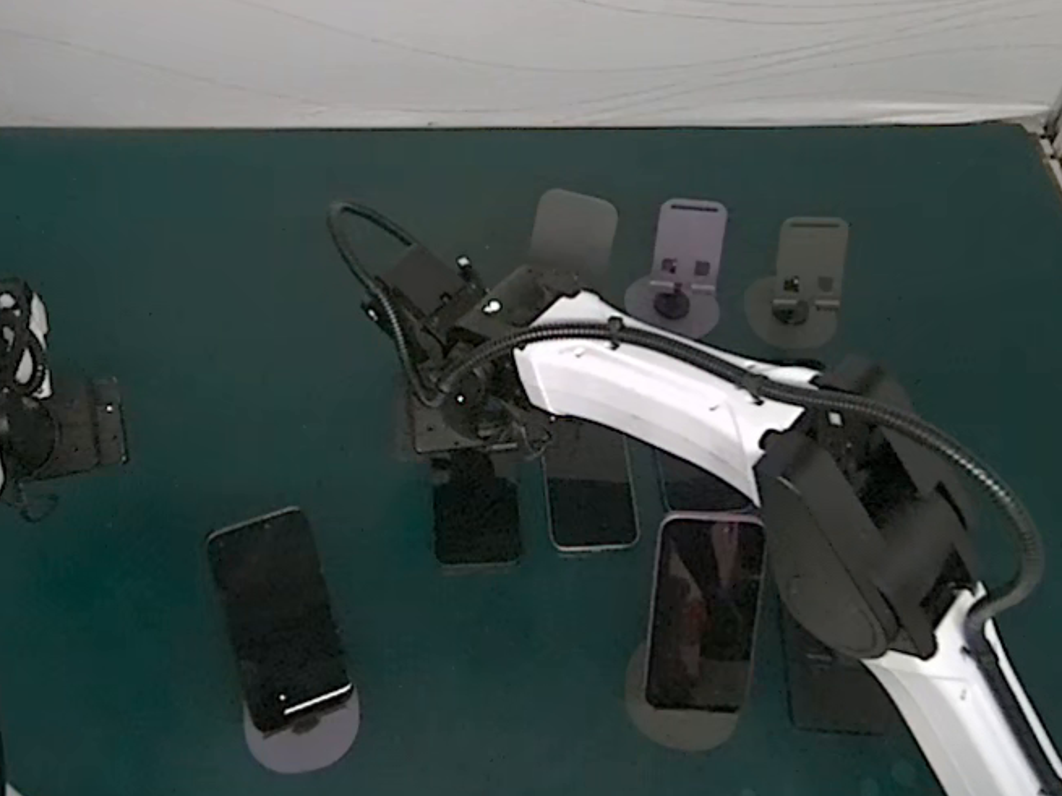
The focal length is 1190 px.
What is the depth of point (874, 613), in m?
0.570
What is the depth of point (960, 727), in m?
0.616
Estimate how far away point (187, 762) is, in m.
0.841
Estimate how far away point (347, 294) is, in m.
0.801
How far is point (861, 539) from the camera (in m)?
0.572
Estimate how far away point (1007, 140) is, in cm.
127.1
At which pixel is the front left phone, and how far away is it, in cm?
(291, 649), 79.8 cm
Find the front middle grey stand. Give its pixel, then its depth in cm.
(672, 727), 85.5 cm
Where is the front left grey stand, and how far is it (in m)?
(329, 736), 0.849 m
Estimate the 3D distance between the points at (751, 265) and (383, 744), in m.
0.498
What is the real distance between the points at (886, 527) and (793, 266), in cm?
45.6
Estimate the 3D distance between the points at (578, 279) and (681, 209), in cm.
10.8
